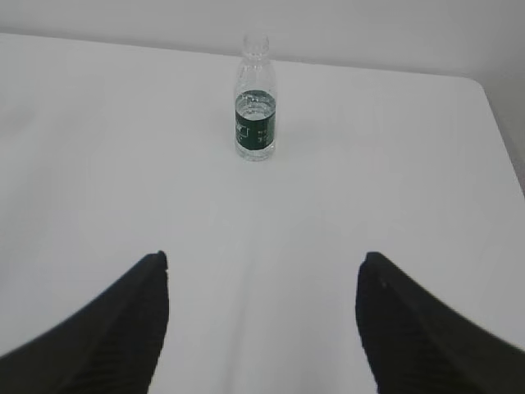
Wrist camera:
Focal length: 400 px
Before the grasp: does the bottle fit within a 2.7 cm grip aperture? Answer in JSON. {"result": false}
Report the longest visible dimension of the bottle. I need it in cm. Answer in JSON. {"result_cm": 17.5}
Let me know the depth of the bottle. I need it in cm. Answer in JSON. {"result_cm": 49.7}
